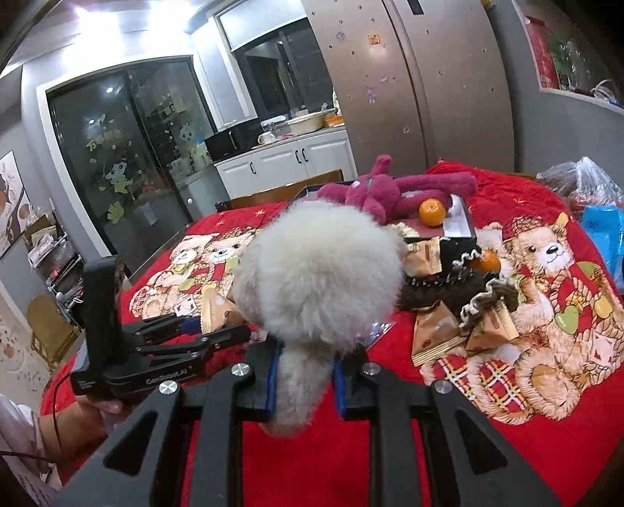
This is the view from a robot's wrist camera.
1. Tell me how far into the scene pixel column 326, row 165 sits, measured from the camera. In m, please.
The camera is 1.674 metres from pixel column 326, row 165.
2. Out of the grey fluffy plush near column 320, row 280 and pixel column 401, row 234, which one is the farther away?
Pixel column 401, row 234 is further away.
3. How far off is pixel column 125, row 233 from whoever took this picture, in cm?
Roughly 140.4 centimetres from the viewpoint.
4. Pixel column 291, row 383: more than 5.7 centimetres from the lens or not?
Yes.
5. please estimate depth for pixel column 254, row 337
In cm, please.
I'd say 23.4 centimetres.
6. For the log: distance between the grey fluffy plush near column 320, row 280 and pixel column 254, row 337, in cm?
Somewhere around 17.6 centimetres.
